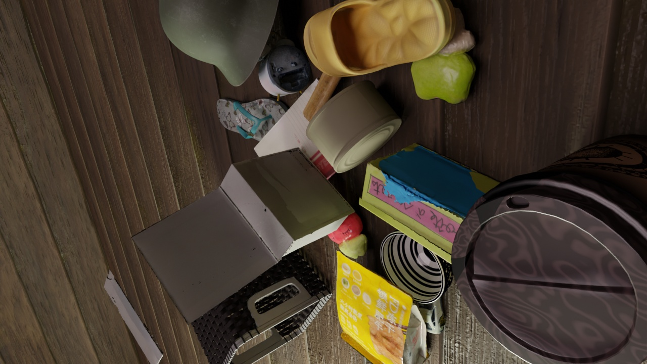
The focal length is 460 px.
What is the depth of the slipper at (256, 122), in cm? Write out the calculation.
Edges: (216, 108), (288, 108)
Actual size across the view ≈ 15.2 cm
Size in pixels = 288 - 216 = 72 px
Depth = focal length * actual size / size in pixels = 460 * 15.2 / 72 = 97.1 cm
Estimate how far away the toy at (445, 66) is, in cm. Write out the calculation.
Edges: (456, 8), (456, 104)
Actual size across the view ≈ 12.3 cm
Size in pixels = 104 - 8 = 96 px
Depth = focal length * actual size / size in pixels = 460 * 12.3 / 96 = 58.9 cm
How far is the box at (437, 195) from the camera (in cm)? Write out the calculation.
Edges: (368, 162), (462, 221)
Actual size across the view ≈ 14.8 cm
Size in pixels = sqrt((462 - 368)^2 + (221 - 162)^2) = 111 px
Depth = focal length * actual size / size in pixels = 460 * 14.8 / 111 = 61.3 cm
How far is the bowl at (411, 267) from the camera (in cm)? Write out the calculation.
Edges: (380, 245), (446, 291)
Actual size across the view ≈ 12.5 cm
Size in pixels = sqrt((446 - 380)^2 + (291 - 245)^2) = 80 px
Depth = focal length * actual size / size in pixels = 460 * 12.5 / 80 = 71.9 cm
